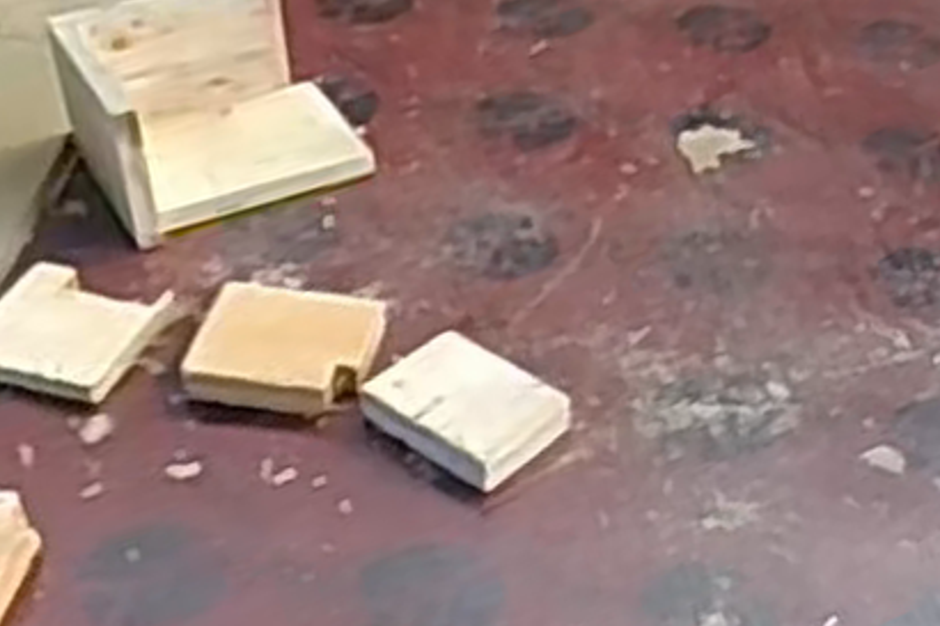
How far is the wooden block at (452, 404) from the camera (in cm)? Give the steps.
Opposite edges: (392, 363), (540, 457)
Real span ≈ 9.4 cm
Apparent span = √((540 − 392)² + (457 − 363)²) = 175 px
Focal length ≈ 1640 px
Depth = focal length × real span ÷ apparent span = 1640 × 9.4 ÷ 175 = 88.1 cm
